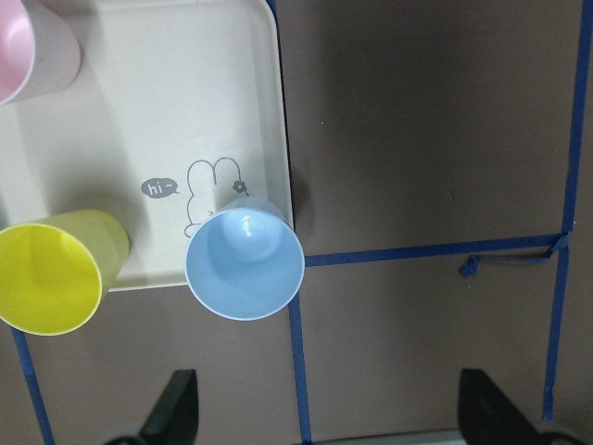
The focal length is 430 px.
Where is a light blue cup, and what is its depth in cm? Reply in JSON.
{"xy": [246, 260], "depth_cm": 33.7}
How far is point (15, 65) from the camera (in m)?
0.29
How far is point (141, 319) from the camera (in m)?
0.36
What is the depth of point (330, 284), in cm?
36.4
